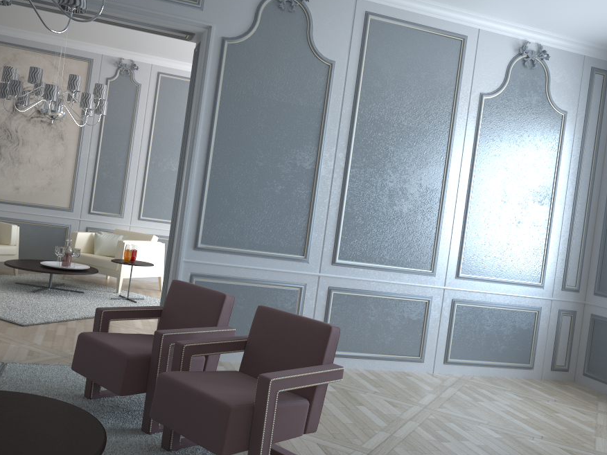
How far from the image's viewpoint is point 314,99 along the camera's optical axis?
170 inches

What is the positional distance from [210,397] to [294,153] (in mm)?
2349

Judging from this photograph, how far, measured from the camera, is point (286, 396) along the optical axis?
2.47 meters

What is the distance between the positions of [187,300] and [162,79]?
16.3 ft

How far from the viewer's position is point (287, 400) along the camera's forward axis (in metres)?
2.43

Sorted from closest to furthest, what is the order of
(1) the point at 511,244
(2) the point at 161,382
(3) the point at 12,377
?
(2) the point at 161,382, (3) the point at 12,377, (1) the point at 511,244

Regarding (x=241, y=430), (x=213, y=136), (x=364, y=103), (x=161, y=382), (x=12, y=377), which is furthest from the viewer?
(x=364, y=103)

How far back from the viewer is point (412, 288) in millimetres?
4657

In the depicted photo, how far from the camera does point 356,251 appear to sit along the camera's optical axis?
449 centimetres

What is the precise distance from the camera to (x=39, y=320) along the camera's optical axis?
4613mm

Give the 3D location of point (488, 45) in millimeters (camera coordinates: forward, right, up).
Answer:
(4743, 1426, 1404)

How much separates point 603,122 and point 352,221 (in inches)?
93.3

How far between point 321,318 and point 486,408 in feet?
4.06

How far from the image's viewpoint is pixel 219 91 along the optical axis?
4085 millimetres

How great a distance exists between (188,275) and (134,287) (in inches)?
120

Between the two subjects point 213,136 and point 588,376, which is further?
point 588,376

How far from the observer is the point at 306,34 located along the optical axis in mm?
4276

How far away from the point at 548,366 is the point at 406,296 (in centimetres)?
145

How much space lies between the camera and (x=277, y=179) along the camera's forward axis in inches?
168

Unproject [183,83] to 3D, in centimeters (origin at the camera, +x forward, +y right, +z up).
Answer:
(758, -149, 180)

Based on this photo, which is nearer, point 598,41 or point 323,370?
point 323,370

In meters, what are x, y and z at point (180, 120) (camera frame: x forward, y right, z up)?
(7.59, -1.54, 1.34)
